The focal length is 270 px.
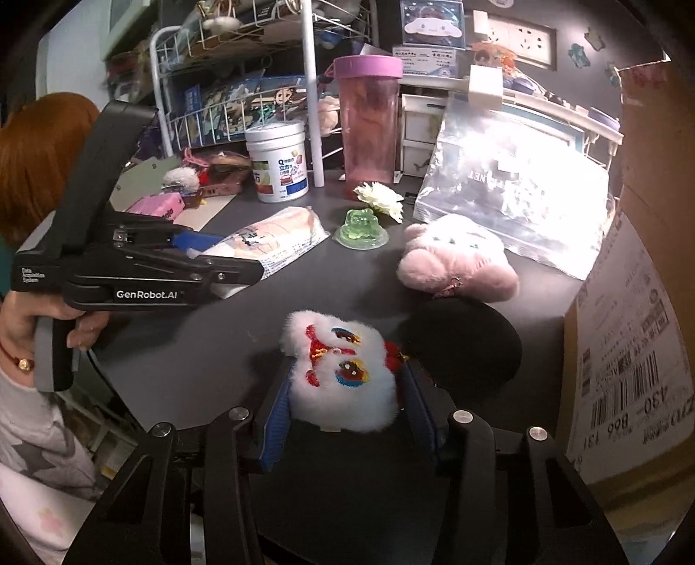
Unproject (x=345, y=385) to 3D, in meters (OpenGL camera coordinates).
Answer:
(0.000, -0.034, -0.100)

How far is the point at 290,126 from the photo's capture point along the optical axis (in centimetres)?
24.9

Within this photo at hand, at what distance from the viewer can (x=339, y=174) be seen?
1.210 ft

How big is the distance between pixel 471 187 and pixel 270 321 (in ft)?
0.769

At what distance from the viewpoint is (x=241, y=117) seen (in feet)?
1.053

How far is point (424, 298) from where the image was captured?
7.10 inches

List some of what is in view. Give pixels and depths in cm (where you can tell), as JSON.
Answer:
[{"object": "pink plush", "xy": [456, 260], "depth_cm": 15.0}, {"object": "cardboard box", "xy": [630, 348]}, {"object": "white fluffy plush", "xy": [343, 374], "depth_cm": 10.3}]

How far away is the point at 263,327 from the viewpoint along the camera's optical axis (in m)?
0.168

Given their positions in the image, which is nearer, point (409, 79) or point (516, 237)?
point (516, 237)

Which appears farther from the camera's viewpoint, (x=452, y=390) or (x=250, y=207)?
(x=250, y=207)

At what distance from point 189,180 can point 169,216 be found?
64 mm

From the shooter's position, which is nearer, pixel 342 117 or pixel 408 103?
pixel 342 117

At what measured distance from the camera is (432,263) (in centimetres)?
15.1

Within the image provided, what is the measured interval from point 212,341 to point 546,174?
357mm

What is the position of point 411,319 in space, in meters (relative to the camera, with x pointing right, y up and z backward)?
(0.041, -0.014, -0.165)

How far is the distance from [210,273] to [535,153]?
0.341 metres

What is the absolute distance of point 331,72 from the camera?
228 millimetres

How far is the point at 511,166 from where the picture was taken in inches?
8.93
